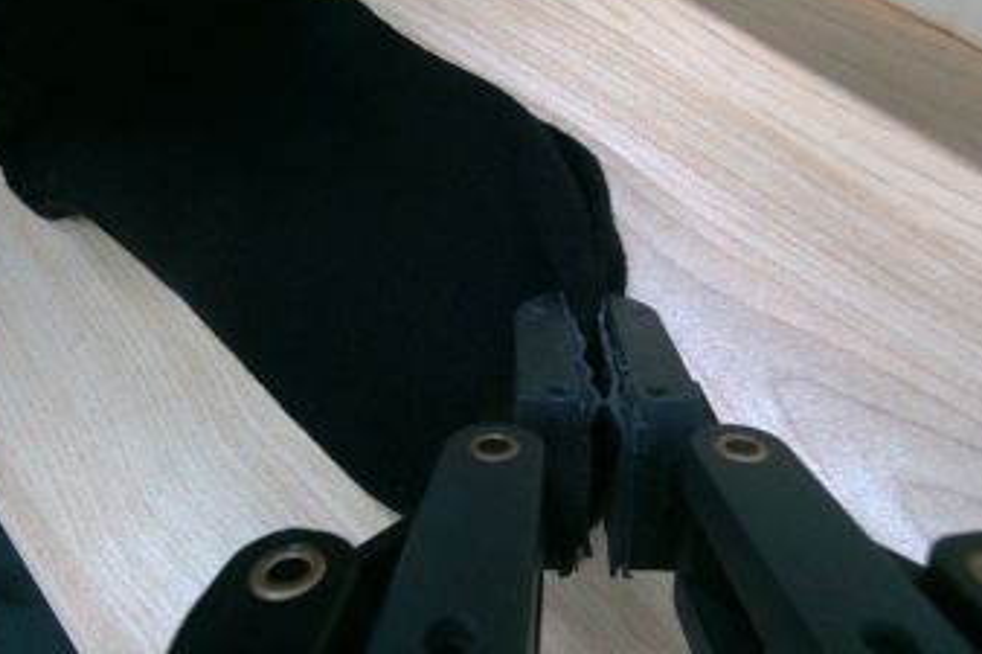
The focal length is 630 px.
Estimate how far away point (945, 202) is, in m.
0.126
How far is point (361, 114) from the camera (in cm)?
14.2
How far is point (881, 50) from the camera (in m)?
0.138
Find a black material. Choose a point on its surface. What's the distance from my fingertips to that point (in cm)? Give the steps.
Where the fingertips would meet: pixel (577, 353), depth ≈ 11.2 cm
Black material: pixel (196, 103), depth ≈ 15.1 cm
Ahead = object depth - fingertip depth = 15.1 - 11.2 = 3.9 cm
Right of the fingertips ≈ -8.9 cm
Down from the fingertips ≈ -5.7 cm
Straight-line distance = √(ahead² + right² + down²) = √(3.9² + (-8.9)² + (-5.7)²) = 11.3 cm
